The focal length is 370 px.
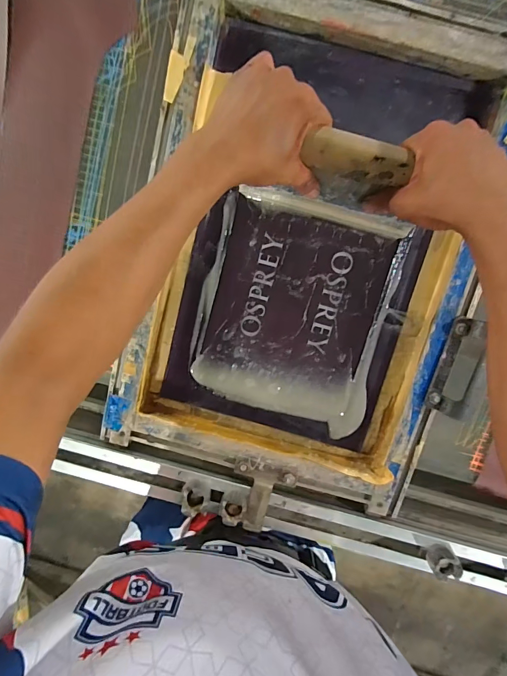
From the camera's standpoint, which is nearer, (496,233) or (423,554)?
(496,233)

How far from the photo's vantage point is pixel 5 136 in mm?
447

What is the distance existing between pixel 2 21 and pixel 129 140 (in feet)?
0.592

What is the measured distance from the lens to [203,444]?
469 mm

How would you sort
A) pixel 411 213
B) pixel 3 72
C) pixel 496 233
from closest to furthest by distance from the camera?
pixel 496 233, pixel 411 213, pixel 3 72

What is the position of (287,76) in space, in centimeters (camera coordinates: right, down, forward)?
(2.8, -21.1, 30.1)

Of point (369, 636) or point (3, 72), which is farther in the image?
point (3, 72)

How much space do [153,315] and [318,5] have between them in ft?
1.222

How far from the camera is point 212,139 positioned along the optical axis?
0.941 feet

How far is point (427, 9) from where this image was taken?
37.9cm

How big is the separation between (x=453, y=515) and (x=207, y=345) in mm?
408

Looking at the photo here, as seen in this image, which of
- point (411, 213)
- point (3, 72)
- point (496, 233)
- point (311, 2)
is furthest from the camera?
point (3, 72)

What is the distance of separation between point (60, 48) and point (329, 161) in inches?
13.59

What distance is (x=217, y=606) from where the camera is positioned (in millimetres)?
223

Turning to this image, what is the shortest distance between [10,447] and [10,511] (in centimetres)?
3.6

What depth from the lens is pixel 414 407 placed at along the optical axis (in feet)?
1.463

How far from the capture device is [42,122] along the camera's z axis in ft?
1.453

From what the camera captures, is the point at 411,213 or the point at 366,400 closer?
the point at 411,213

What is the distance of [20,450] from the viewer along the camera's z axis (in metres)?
0.219

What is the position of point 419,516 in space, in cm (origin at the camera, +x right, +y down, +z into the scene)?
(22.4, 24.1, 48.5)

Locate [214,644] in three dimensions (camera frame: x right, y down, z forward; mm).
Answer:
(-21, 165, 193)

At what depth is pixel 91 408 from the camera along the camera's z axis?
50.4cm

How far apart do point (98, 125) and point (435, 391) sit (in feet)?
1.678
